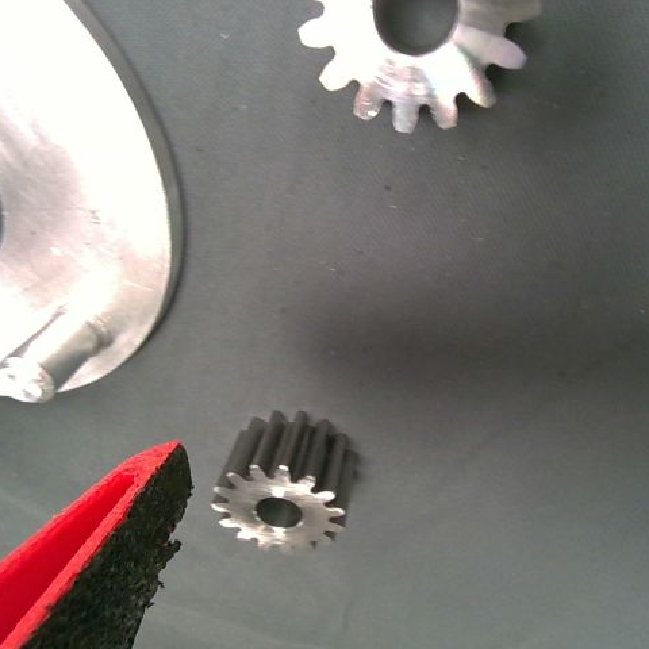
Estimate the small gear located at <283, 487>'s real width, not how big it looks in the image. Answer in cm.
About 4 centimeters, judging by the image.

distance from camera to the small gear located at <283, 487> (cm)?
Roughly 15 centimeters.

